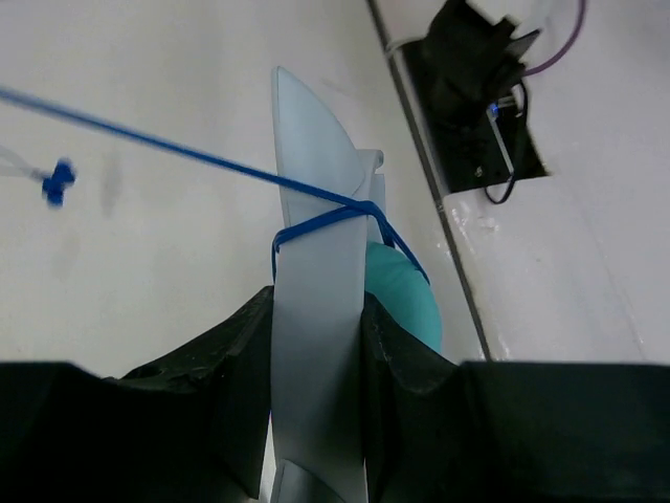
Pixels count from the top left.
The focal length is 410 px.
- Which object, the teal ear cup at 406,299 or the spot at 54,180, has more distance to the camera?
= spot at 54,180
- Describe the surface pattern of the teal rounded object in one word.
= Plain
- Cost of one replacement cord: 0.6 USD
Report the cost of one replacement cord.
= One replacement cord costs 0.6 USD.
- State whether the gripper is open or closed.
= Closed around an object
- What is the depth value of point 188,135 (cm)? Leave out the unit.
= 46
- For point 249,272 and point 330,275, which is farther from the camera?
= point 249,272
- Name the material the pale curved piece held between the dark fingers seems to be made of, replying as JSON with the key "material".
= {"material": "plastic"}
